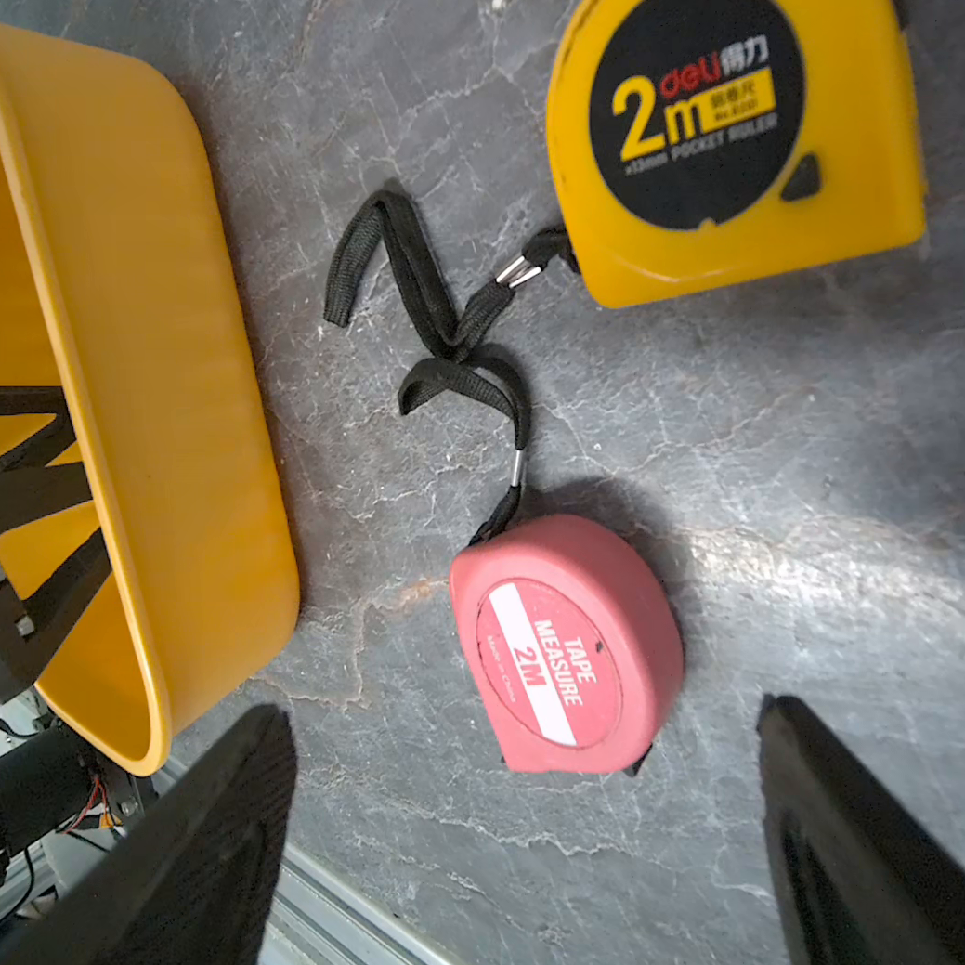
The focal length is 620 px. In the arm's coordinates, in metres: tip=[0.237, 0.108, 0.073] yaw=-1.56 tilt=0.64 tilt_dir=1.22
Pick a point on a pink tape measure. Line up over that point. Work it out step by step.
Pink tape measure: pixel (561, 646)
Going straight down, the gripper lands at: (687, 561)
Error right in the image: about -0.023 m
Error up in the image: about -0.021 m
Image right, in the arm's axes = (cos(yaw), sin(yaw)) = (cos(-1.56), sin(-1.56)) = (0.011, -1.000)
Image up, in the arm's axes = (-sin(yaw), cos(yaw)) = (1.000, 0.011)
Move = error right * image right + error up * image up = -0.023 * (0.011, -1.000) + (-0.021) * (1.000, 0.011) = (-0.021, 0.023) m
Target = tip + move = (0.237, 0.108) + (-0.021, 0.023) = (0.216, 0.131) m
Distance to move = sqrt((-0.021)^2 + 0.023^2) = 0.031 m
Lined up already (within 0.02 m)? 0.031 >= 0.02, so no
